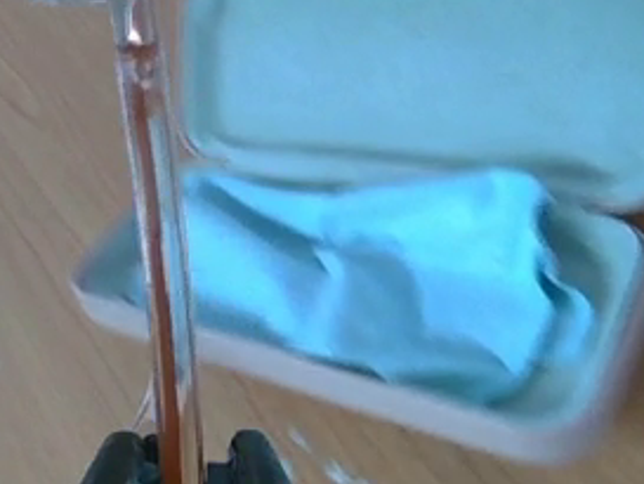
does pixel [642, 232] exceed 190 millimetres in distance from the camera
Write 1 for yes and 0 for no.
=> 1
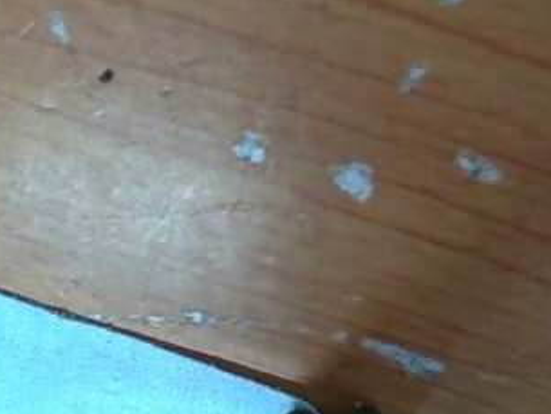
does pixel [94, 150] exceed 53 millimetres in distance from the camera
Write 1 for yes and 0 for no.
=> 1
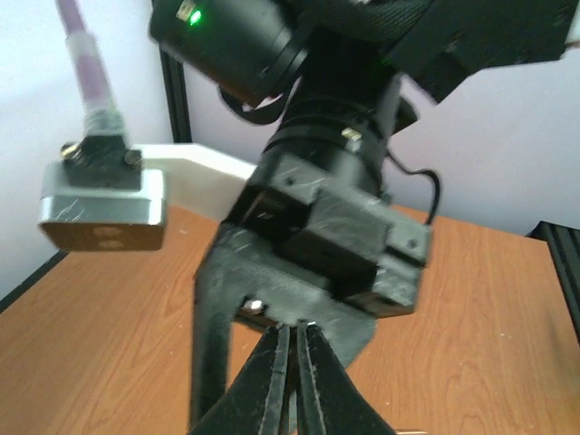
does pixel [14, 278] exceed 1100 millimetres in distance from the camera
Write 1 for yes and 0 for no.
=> 0
